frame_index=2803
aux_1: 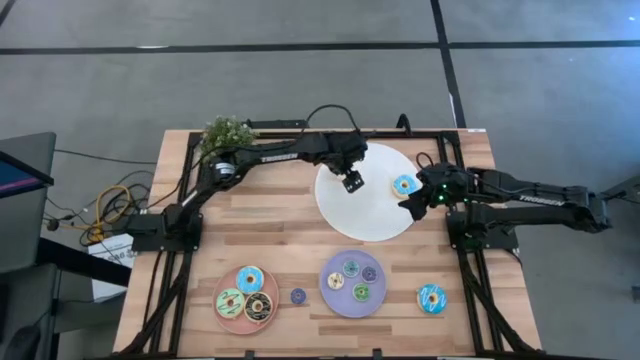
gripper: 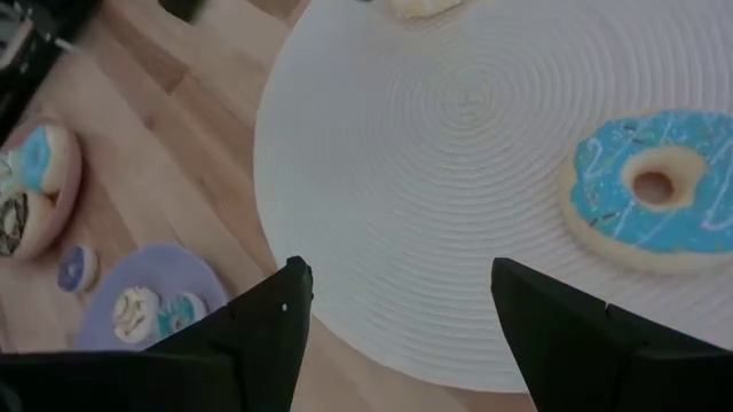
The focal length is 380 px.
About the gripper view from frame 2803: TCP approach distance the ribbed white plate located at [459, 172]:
14.0 centimeters.
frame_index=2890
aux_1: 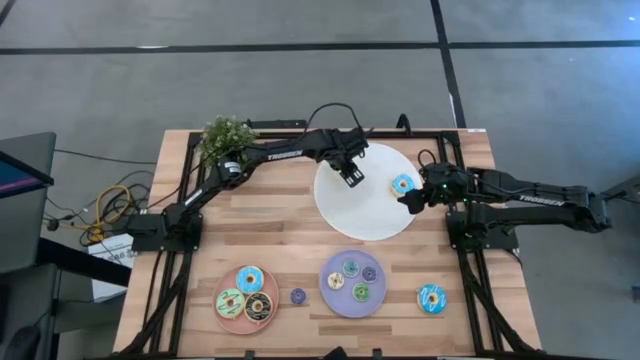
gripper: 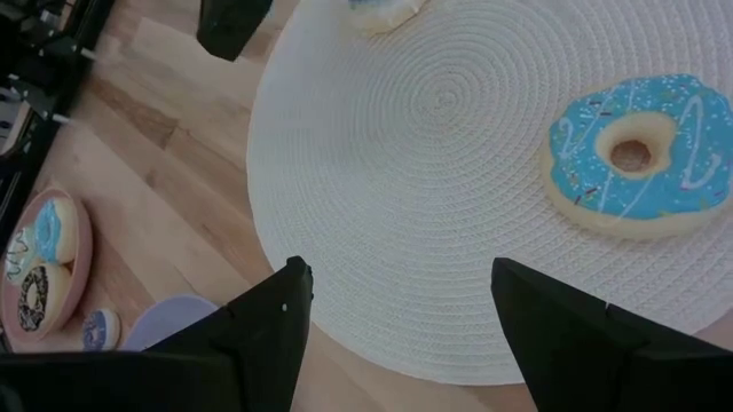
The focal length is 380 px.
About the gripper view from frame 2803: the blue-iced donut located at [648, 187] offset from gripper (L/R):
Right 13.2 centimeters.
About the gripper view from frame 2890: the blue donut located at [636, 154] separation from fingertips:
16.1 centimeters.
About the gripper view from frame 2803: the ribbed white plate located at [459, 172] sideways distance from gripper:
Right 4.8 centimeters.
